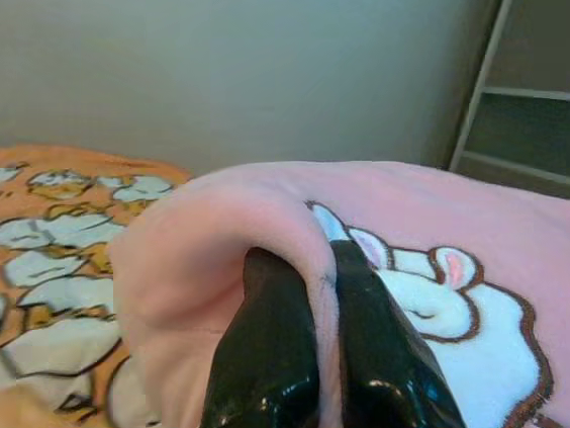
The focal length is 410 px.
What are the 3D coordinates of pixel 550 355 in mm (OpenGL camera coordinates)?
(69, -37, -108)

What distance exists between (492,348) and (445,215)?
2.97 inches

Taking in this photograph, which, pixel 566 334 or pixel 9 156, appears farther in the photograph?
pixel 9 156

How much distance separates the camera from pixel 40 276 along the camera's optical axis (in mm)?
509

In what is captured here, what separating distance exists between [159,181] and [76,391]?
0.68 meters

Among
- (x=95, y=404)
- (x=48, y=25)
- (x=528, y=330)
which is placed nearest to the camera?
(x=528, y=330)

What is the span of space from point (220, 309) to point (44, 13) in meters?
1.05

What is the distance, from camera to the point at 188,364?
0.363 feet

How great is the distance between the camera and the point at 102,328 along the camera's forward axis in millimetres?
431

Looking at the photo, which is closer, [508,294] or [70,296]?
[508,294]

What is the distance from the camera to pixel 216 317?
0.11m

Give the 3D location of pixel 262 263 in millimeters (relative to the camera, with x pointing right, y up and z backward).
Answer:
(-4, -10, -79)

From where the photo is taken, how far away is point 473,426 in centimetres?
8.4

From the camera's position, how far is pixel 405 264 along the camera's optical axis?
5.17 inches

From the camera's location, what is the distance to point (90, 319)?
0.44 meters

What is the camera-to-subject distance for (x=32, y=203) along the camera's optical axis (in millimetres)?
729

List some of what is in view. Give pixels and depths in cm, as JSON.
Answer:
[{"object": "embroidered white bunny", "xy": [437, 314], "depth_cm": 11.1}]

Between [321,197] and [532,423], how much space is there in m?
0.09
